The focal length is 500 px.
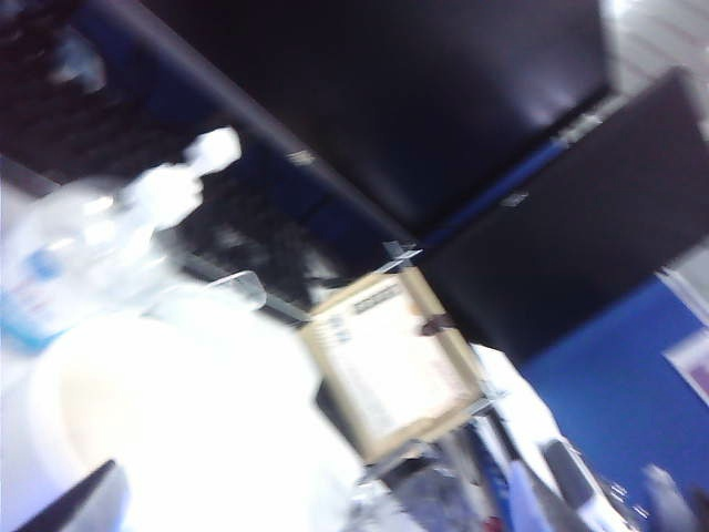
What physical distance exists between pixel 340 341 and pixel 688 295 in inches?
27.14

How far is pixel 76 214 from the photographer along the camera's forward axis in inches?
10.79

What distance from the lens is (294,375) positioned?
0.535 meters

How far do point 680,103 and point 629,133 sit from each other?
7.2cm

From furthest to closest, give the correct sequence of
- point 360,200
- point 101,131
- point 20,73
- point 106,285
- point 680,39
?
1. point 680,39
2. point 360,200
3. point 101,131
4. point 20,73
5. point 106,285

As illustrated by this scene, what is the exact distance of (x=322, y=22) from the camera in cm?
42.4

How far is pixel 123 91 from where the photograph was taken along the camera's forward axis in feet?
1.828

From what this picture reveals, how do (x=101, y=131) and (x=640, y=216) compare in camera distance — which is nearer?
(x=101, y=131)

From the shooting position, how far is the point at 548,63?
584 millimetres

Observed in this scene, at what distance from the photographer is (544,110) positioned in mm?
652

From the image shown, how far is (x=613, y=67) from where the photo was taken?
0.640 meters

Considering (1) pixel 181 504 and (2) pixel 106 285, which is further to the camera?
(2) pixel 106 285

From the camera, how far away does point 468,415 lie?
0.551 m

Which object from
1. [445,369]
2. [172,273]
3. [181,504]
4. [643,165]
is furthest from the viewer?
[643,165]

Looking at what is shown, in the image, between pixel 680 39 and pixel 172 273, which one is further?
pixel 680 39

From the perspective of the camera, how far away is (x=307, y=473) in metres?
0.449

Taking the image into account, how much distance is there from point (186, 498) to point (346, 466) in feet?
1.032

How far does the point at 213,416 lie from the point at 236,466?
0.178 metres

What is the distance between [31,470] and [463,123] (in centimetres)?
55.5

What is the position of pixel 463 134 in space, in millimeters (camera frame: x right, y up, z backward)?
(123, 164, -621)

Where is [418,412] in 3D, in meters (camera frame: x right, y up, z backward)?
(0.059, -0.158, -0.547)

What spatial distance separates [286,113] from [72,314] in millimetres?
281

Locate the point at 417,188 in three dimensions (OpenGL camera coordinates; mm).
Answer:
(71, 105, -671)
